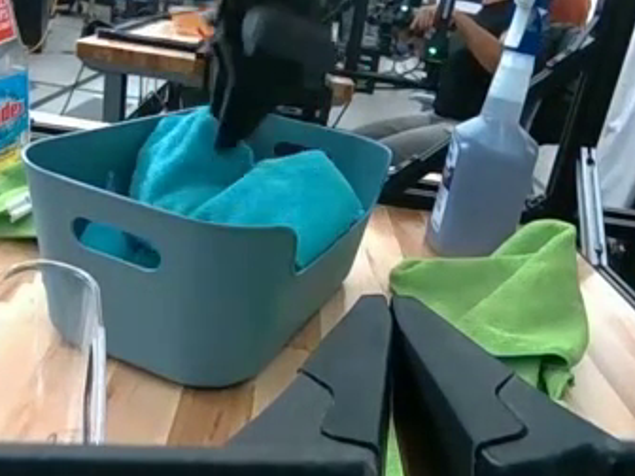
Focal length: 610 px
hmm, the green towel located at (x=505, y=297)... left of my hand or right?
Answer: right
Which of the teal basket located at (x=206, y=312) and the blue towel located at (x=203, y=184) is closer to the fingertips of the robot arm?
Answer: the teal basket
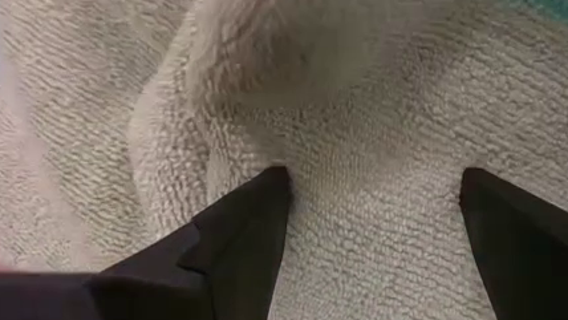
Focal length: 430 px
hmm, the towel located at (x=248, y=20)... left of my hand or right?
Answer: left
